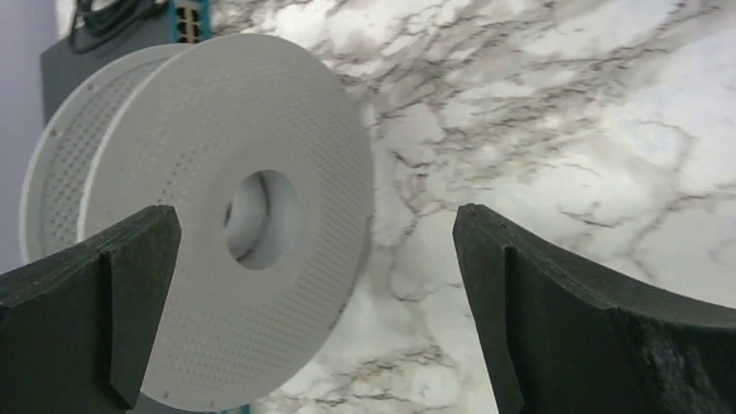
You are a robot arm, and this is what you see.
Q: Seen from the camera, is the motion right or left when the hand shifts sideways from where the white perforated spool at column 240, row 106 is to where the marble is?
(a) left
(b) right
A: b
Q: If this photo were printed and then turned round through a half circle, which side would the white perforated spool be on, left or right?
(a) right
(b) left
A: a
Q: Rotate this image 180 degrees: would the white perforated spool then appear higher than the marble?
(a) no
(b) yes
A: b
